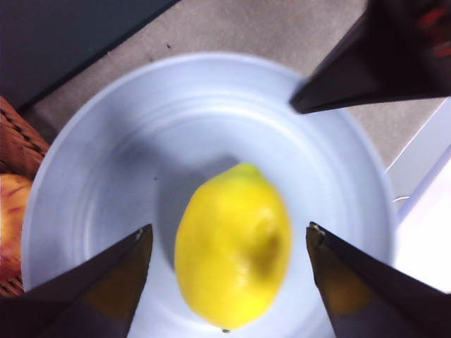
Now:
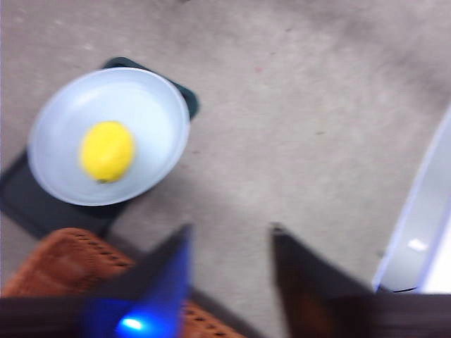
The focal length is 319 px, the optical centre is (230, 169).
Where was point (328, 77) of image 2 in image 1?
[344, 12]
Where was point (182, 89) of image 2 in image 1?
out of view
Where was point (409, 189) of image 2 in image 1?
[391, 160]
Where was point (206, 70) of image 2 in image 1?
out of view
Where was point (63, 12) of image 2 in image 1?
out of view
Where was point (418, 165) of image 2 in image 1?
[407, 137]
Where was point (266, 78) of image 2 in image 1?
out of view
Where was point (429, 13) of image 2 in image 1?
out of view
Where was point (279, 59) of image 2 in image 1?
out of view
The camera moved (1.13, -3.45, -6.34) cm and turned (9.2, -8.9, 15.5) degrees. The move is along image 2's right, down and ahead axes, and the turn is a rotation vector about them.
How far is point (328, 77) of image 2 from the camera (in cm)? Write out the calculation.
Same point in image 1: (344, 12)
Lens distortion: small
Corrected for the turn = (344, 12) rotated by (-9.2, 8.9, -15.5) degrees = (352, 34)
Parallax in y = 34 - 77 = -43 px
Pixels from centre = 34 - 169 = -135 px
Depth = (focal length * move down - pixels from centre * move ahead) / parallax = (319 * (-3.45) - (-135) * (-6.34)) / (-43) = (-1100.55 - 855.9) / (-43) = -1956.45 / (-43) = 45.5 cm
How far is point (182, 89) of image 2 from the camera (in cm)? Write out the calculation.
Same point in image 1: out of view, so can't triangulate
Depth by eye: about 46.1 cm
